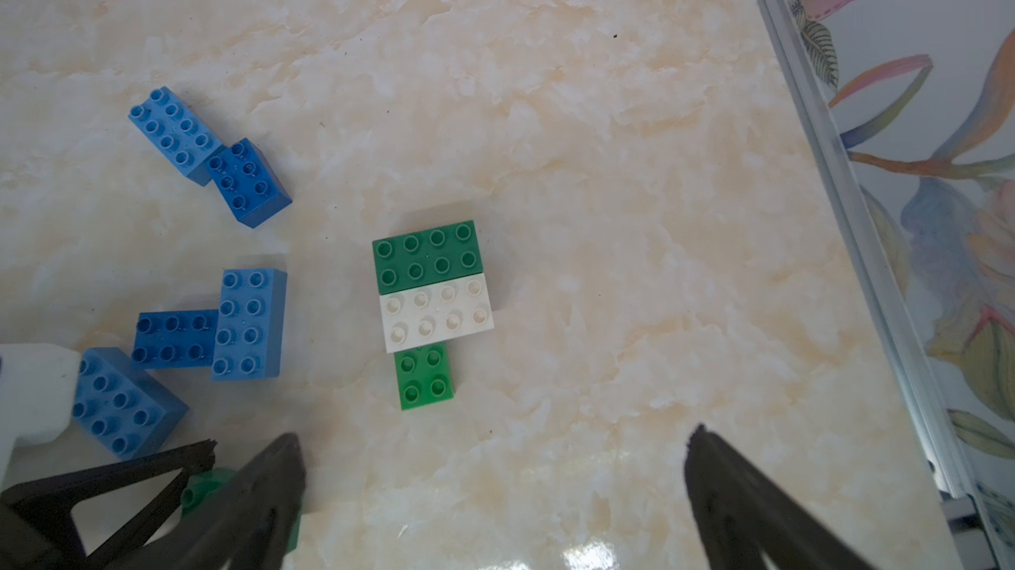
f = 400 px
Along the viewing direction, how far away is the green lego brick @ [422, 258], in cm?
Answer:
24.7 cm
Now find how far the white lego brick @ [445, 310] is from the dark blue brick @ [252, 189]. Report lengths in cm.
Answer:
15.9 cm
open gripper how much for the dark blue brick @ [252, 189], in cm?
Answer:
3.6 cm
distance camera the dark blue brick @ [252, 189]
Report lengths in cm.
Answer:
27.3 cm
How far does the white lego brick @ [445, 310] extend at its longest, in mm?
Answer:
64 mm
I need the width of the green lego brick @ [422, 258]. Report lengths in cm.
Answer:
3.1 cm
